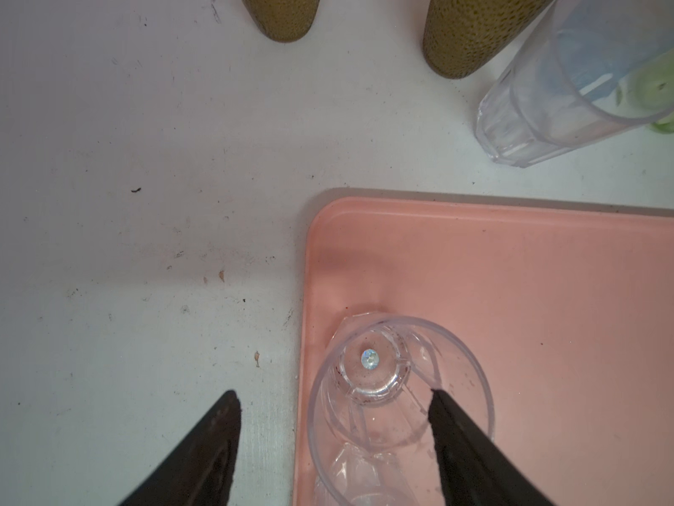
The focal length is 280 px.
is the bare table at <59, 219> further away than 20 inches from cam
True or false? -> false
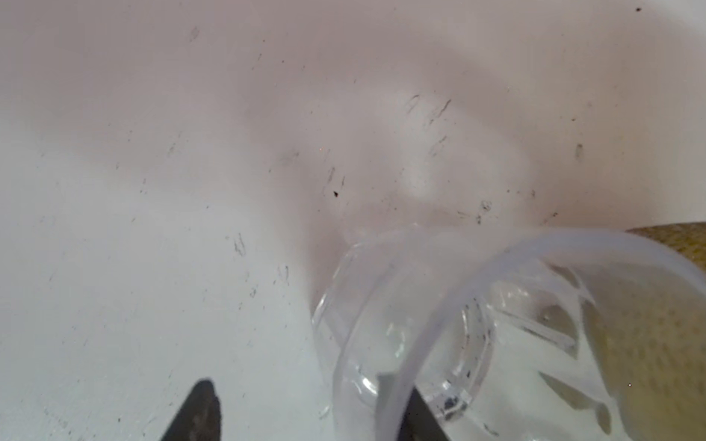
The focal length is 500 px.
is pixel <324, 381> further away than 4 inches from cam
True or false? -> true
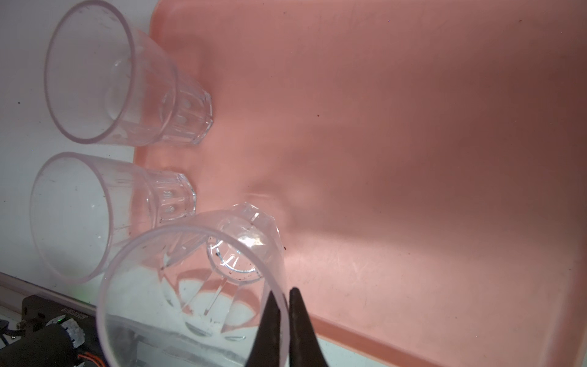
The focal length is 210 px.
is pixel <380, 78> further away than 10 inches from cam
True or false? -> false
